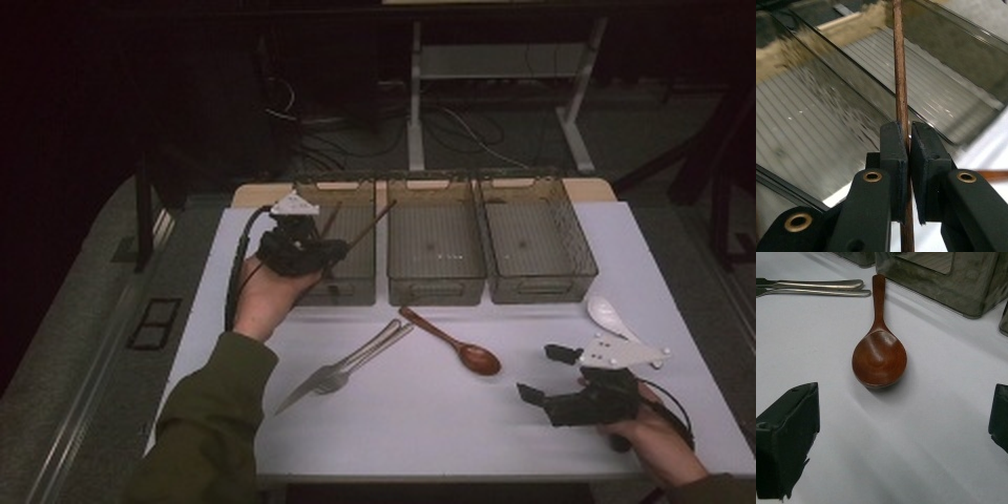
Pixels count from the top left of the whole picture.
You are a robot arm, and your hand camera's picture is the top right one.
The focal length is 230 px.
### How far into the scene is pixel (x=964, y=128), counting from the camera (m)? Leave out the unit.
0.285

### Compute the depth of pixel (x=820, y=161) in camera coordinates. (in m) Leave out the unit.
0.241

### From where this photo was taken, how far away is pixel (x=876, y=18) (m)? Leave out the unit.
0.379

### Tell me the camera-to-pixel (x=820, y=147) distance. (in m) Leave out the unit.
0.251

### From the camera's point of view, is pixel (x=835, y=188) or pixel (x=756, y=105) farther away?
pixel (x=756, y=105)

